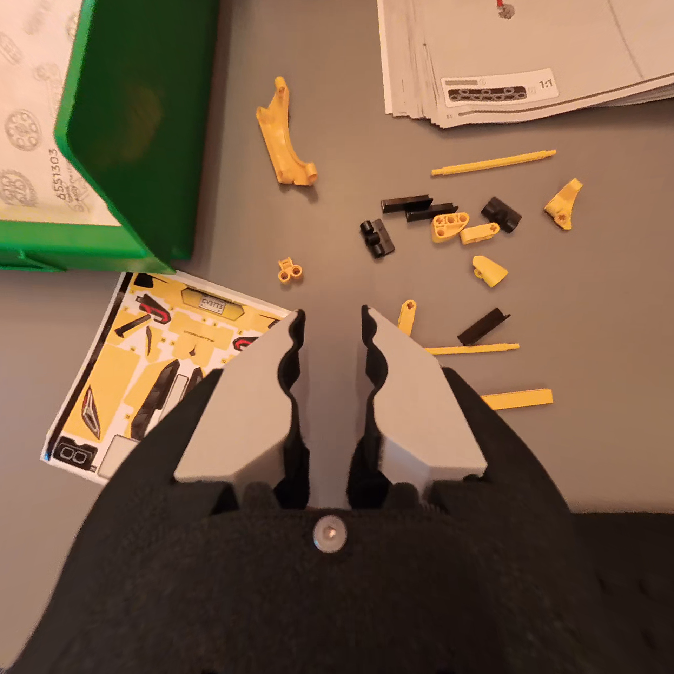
Q: Determine whether the grey table at x=328, y=109 is located at a distance greater than 0.14 m from the camera. (yes/no)
A: Yes
Q: Report the point-to-point distance between the grey table at x=328, y=109 and the small yellow connector at x=290, y=270. Use m. Number only.
A: 0.123
Q: What distance separates the small yellow connector at x=290, y=270 from the camera in m? Number only.
A: 0.178
Q: What's the z-distance of the point at x=306, y=391 from the camera in m? Number only.
A: 0.176
